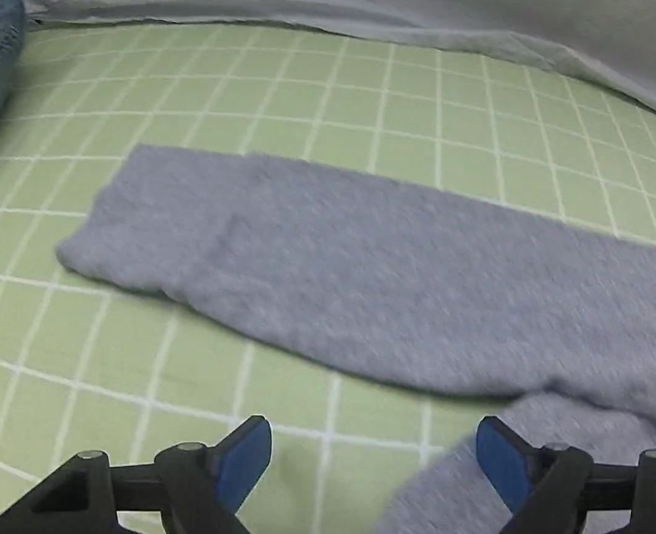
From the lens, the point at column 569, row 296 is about 20 centimeters away.
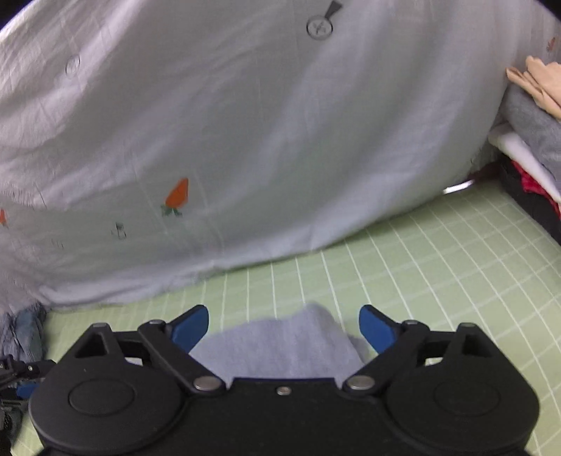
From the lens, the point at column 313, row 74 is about 23 centimeters away.
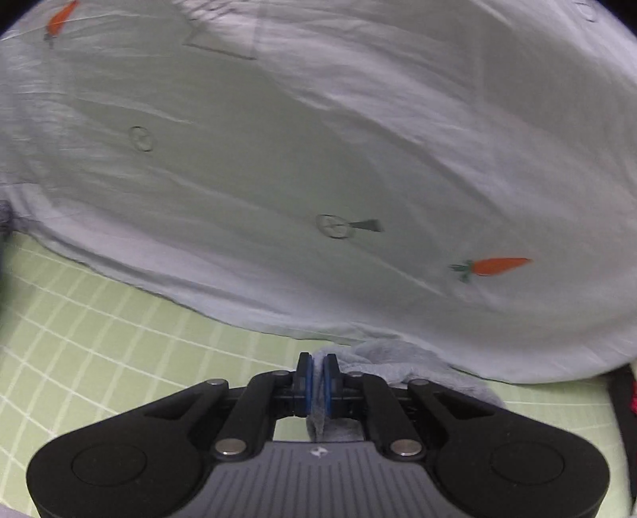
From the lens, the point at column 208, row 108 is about 18 centimeters away.
